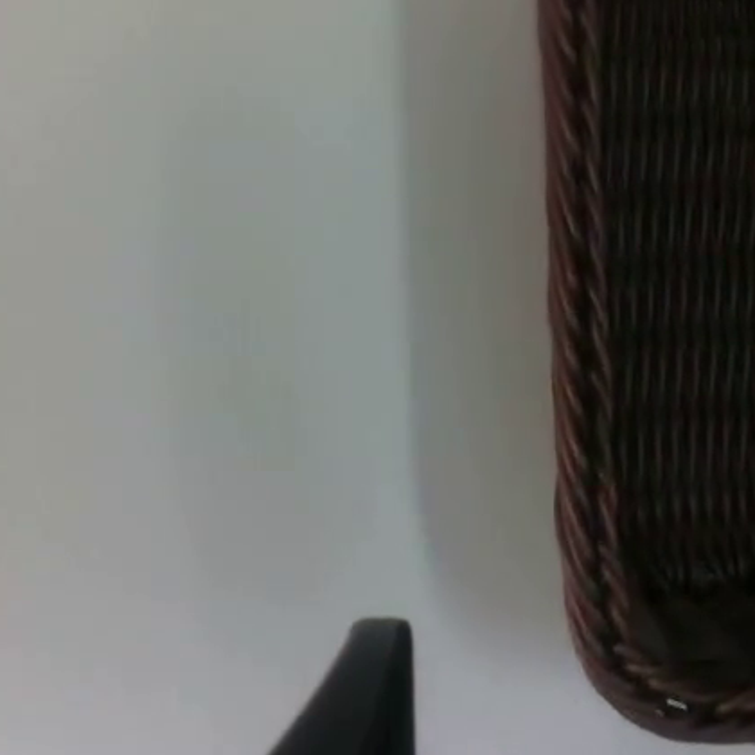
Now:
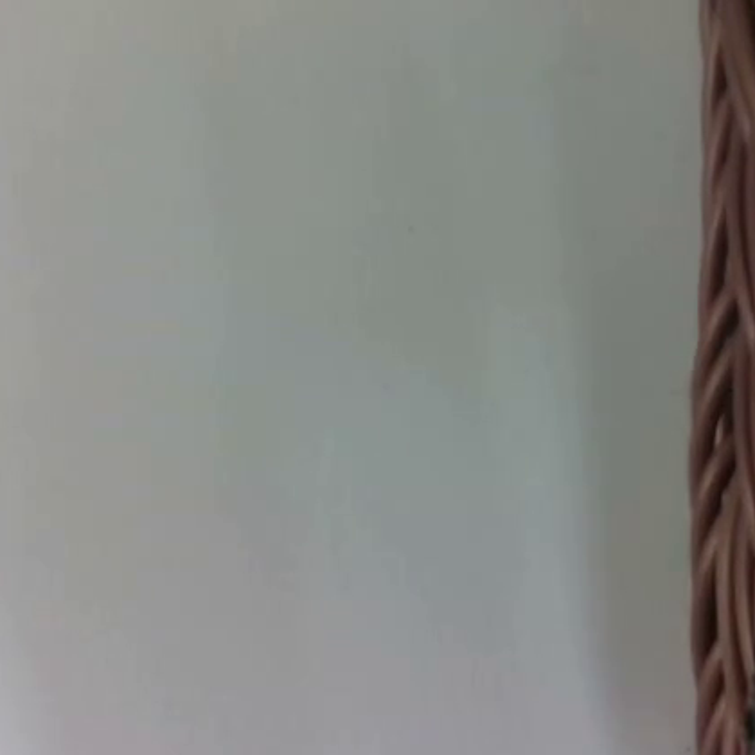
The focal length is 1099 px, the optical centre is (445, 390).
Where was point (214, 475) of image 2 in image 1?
[471, 180]
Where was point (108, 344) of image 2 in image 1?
[415, 87]
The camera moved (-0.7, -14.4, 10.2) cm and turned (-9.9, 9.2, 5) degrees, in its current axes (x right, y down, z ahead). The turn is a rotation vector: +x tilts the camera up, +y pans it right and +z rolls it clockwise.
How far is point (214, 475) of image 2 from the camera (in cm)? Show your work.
In image 1: (471, 180)
Lens distortion: small
With the camera's turn undone = (471, 180) rotated by (9.9, -9.2, -5) degrees = (262, -23)
Parallax in y = -23 - 475 = -498 px
Pixels from centre = -23 - 390 = -413 px
Depth = (focal length · move down - pixels from centre · move ahead) / parallax = (1099 · (-14.4) - (-413) · 10.2) / (-498) = (-15825.6 - (-4212.6)) / (-498) = -11613 / (-498) = 23.3 cm
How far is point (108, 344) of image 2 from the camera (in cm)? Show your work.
In image 1: (415, 87)
Lens distortion: small
With the camera's turn undone = (415, 87) rotated by (9.9, -9.2, -5) degrees = (190, -126)
Parallax in y = -126 - 344 = -470 px
Pixels from centre = -126 - 390 = -516 px
Depth = (focal length · move down - pixels from centre · move ahead) / parallax = (1099 · (-14.4) - (-516) · 10.2) / (-470) = (-15825.6 - (-5263.2)) / (-470) = -10562.4 / (-470) = 22.5 cm
